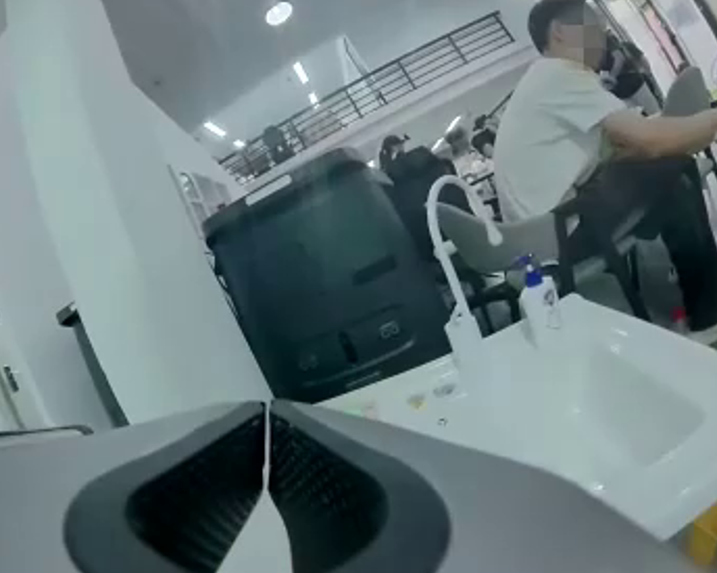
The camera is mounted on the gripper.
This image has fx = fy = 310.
Q1. Where along the depth axis is the surface at x=326, y=278, counting from the camera? No need to be exact. Say it as you would aloud.
A1. three feet

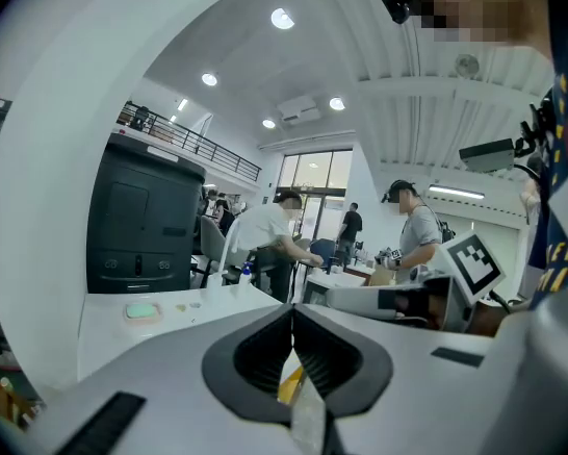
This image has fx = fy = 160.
Q2. Where along the depth axis is the surface at x=166, y=264, counting from the camera? No need to be exact. Say it as you would aloud.
A2. two feet

